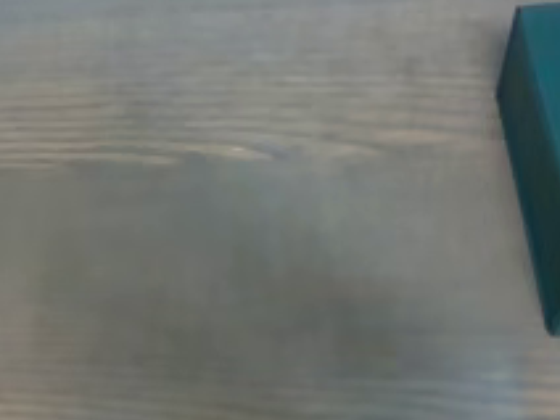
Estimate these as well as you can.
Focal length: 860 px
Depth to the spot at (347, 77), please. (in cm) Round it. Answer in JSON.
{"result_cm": 61}
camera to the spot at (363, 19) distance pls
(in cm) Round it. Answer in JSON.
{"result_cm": 64}
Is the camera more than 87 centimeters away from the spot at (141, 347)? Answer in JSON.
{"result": false}
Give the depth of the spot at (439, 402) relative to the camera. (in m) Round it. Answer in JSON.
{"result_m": 0.47}
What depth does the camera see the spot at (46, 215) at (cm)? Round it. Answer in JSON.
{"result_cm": 56}
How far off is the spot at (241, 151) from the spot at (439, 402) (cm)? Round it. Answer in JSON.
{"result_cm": 21}
